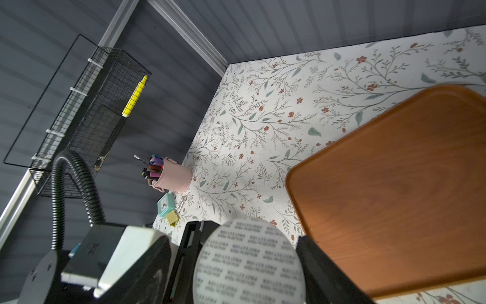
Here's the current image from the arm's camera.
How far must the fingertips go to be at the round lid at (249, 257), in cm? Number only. 1.9
